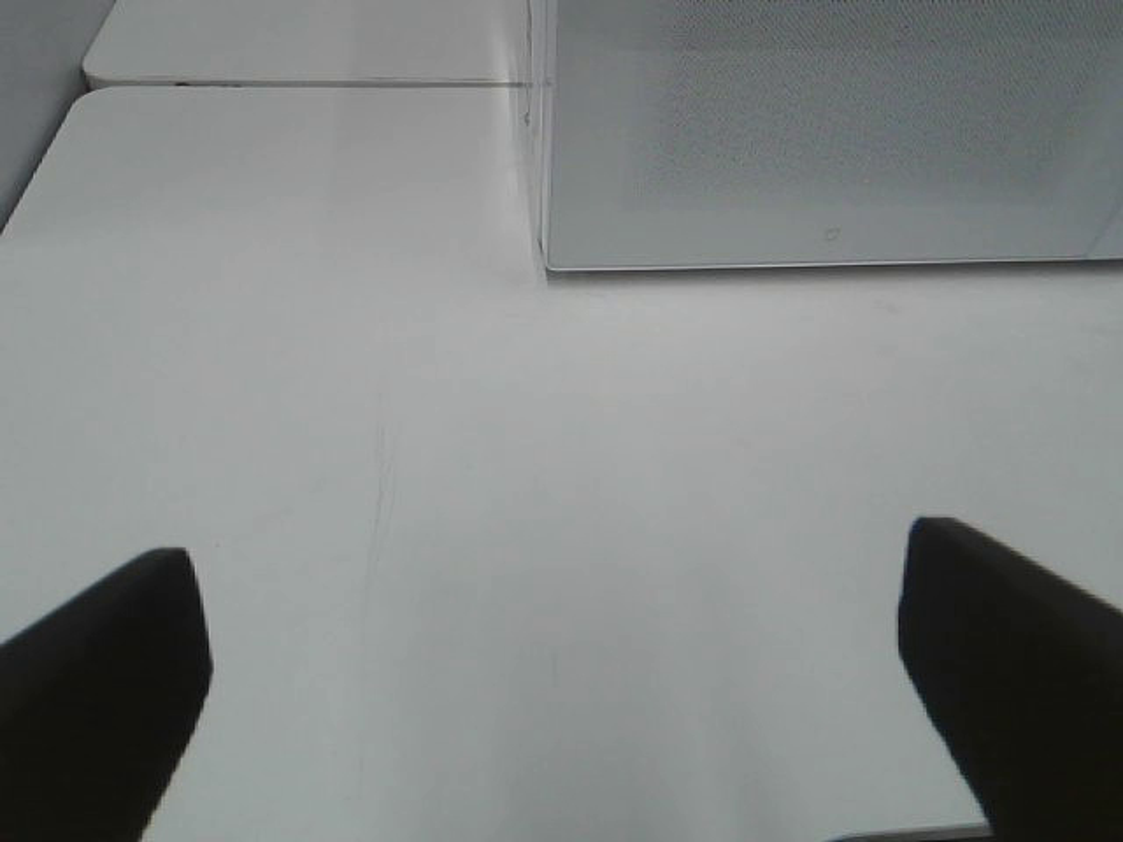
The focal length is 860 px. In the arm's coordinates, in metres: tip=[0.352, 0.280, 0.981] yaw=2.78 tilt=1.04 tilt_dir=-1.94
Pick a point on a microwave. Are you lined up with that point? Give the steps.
Microwave: at (708, 132)
Going straight down, the gripper lands: below the image
Gap right in the image ~ 0.090 m
Gap up in the image ~ 0.358 m
Image right, in the arm's axes = (cos(yaw), sin(yaw)) = (cos(2.78), sin(2.78)) = (-0.935, 0.354)
Image up, in the arm's axes = (-sin(yaw), cos(yaw)) = (-0.354, -0.935)
Move = gap right * image right + gap up * image up = 0.090 * (-0.935, 0.354) + 0.358 * (-0.354, -0.935) = (-0.211, -0.303) m
Target = tip + move = (0.352, 0.280) + (-0.211, -0.303) = (0.141, -0.023) m
Length of the move = sqrt((-0.211)**2 + (-0.303)**2) = 0.369 m
Lined up (within 0.02 m)? 0.369 >= 0.02, so no
